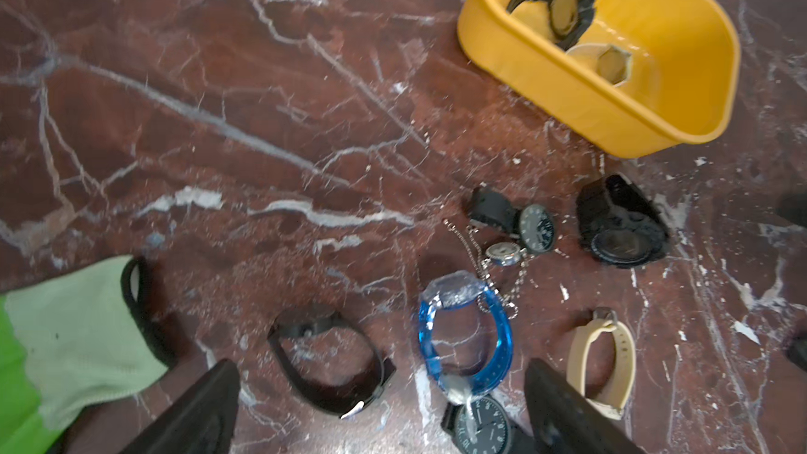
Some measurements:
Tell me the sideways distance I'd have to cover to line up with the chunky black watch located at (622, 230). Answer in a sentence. That's 7.2 inches to the right.
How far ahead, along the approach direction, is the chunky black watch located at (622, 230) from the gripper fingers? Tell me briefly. Around 5.5 inches forward.
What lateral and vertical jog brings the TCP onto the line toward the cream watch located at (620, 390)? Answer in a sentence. I'd say 7.2 inches to the right and 5.5 inches down.
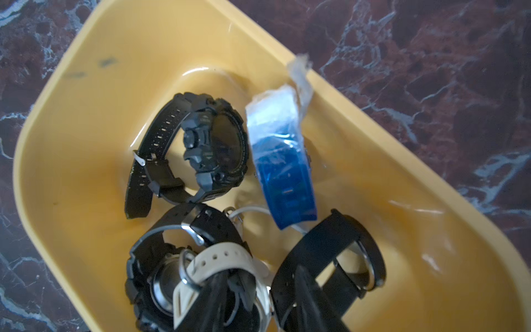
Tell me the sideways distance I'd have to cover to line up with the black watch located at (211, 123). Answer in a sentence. That's 1.1 inches to the left.
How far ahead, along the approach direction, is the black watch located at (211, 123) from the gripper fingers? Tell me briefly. Around 1.6 inches forward.
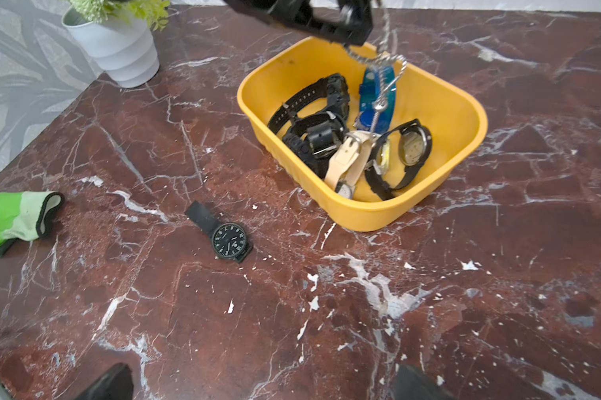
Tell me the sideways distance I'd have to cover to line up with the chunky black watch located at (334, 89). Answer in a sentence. That's 3.2 inches to the right.
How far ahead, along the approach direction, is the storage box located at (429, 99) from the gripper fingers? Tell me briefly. Around 9.5 inches forward.
